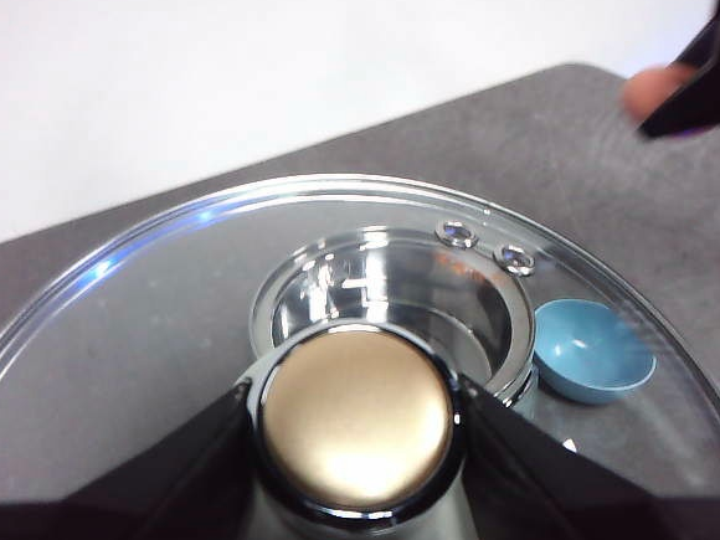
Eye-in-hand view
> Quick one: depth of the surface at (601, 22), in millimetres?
Around 1156 millimetres.
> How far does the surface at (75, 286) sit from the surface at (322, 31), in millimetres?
The distance is about 767 millimetres.
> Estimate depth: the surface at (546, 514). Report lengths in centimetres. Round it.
8 centimetres, roughly.
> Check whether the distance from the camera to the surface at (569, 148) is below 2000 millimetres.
yes
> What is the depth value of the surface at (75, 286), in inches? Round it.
It's 8 inches away.
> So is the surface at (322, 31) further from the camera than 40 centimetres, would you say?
yes
